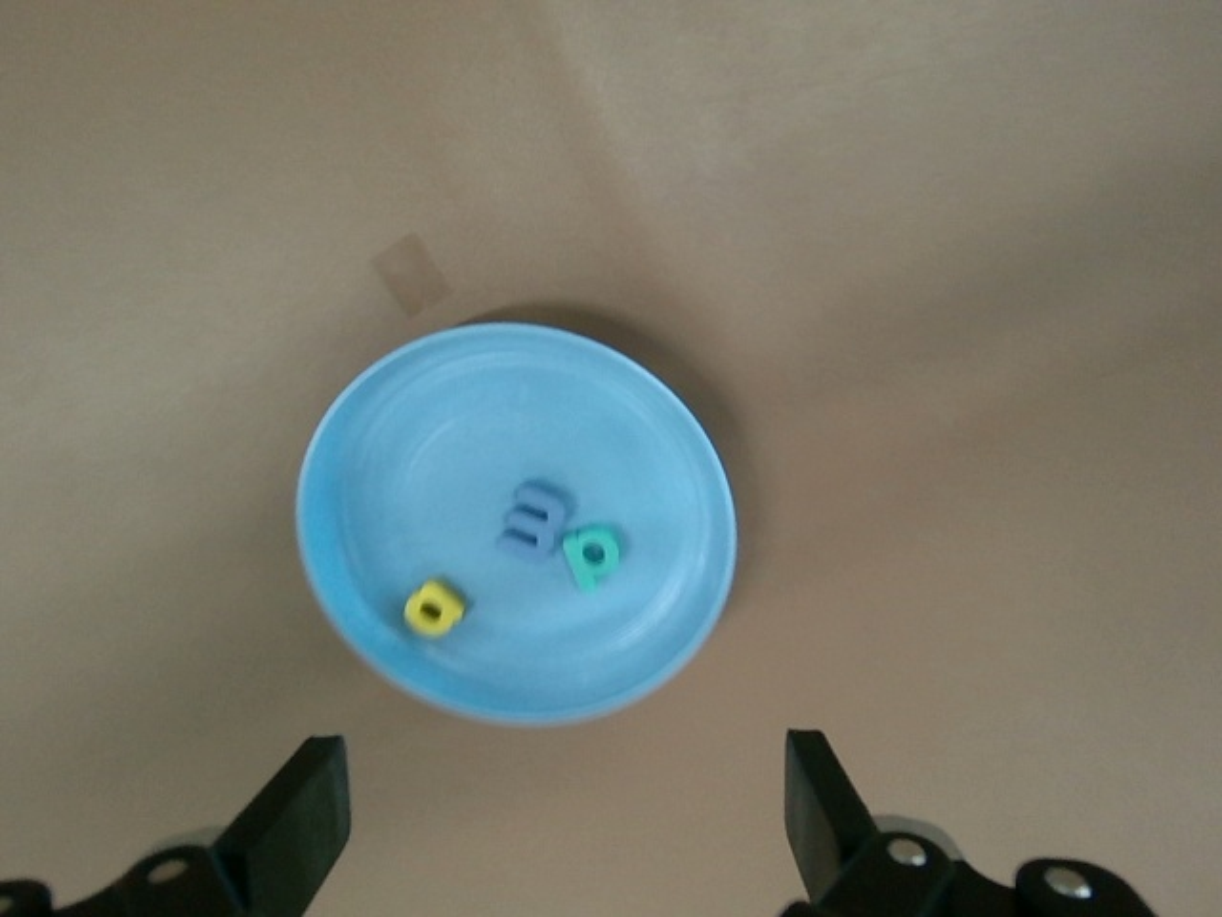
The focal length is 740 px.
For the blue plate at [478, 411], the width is 198 mm.
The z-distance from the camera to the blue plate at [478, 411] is 332 mm.
